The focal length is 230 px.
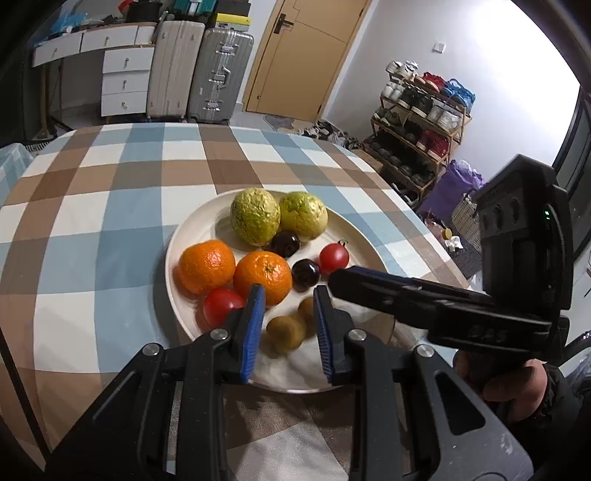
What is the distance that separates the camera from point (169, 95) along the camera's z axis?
1.14m

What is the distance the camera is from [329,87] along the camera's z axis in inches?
82.89

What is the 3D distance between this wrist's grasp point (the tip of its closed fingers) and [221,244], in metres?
0.05

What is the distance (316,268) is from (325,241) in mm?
62

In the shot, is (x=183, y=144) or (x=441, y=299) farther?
(x=183, y=144)

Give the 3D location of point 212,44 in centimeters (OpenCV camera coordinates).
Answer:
(-48.4, -117.1, 99.8)

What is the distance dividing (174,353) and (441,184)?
1.50 m

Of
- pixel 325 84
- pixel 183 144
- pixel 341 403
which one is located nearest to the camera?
pixel 341 403

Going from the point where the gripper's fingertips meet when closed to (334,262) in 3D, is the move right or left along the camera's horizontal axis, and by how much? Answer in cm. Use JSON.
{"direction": "right", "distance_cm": 3.9}

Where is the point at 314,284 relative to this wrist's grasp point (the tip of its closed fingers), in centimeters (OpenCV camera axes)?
(2.0, 0.8, 5.4)

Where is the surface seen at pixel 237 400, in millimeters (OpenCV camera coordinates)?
(-33, 105, 111)

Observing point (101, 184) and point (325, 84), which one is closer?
point (101, 184)

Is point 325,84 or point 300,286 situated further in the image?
point 325,84

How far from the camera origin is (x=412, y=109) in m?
1.20

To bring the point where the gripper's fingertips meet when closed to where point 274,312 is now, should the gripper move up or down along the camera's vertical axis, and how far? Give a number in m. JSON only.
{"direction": "down", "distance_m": 0.026}

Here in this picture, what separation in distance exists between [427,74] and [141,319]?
1893 millimetres

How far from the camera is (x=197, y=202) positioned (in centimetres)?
22.6

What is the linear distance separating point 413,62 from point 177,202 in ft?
6.03

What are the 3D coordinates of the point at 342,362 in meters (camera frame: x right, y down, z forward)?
(0.019, 0.047, 0.071)

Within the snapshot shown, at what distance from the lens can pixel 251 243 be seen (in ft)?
0.62

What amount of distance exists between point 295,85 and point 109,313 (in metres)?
2.41

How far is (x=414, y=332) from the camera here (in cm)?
19.6

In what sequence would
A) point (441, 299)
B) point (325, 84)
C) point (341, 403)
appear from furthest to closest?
point (325, 84)
point (341, 403)
point (441, 299)

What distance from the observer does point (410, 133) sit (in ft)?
4.31

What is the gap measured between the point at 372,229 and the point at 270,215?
0.588 ft

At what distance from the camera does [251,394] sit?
0.12 meters

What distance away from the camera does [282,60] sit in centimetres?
169.0
